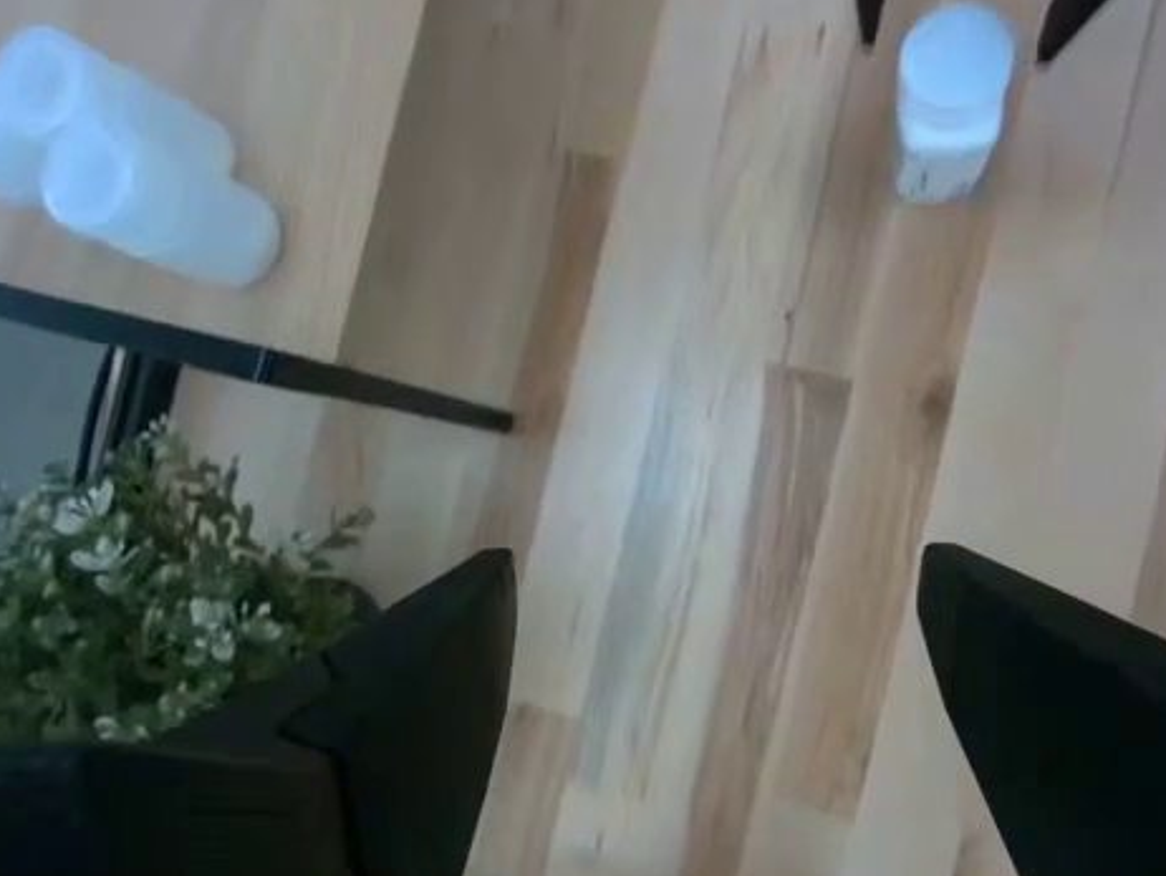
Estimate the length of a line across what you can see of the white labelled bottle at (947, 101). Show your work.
True span: about 3.6 cm
Edges: (898, 101), (1002, 103)
Span in pixels = sqrt((1002 - 898)^2 + (103 - 101)^2) = 104 px
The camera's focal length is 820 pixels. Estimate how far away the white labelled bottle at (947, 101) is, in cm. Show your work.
Distance = focal length * true span / span in pixels = 820 * 3.6 / 104 = 28.4 cm
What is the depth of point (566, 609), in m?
0.388
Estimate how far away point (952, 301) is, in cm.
36.0
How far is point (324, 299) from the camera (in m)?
0.264
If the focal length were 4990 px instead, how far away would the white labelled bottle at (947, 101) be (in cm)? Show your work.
Distance = focal length * true span / span in pixels = 4990 * 3.6 / 104 = 172.7 cm
